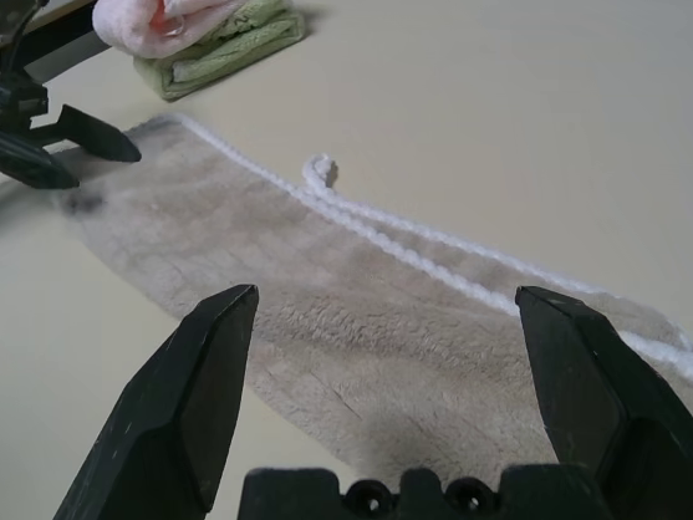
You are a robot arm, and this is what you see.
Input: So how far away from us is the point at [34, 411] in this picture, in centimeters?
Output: 25.4 cm
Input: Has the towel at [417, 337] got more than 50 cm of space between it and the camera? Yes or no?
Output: no
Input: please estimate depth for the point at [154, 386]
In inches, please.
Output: 3.3 in
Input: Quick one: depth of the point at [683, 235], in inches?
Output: 8.9 in
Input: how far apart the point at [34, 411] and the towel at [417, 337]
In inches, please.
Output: 8.0 in
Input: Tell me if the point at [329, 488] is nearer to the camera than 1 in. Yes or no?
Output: no
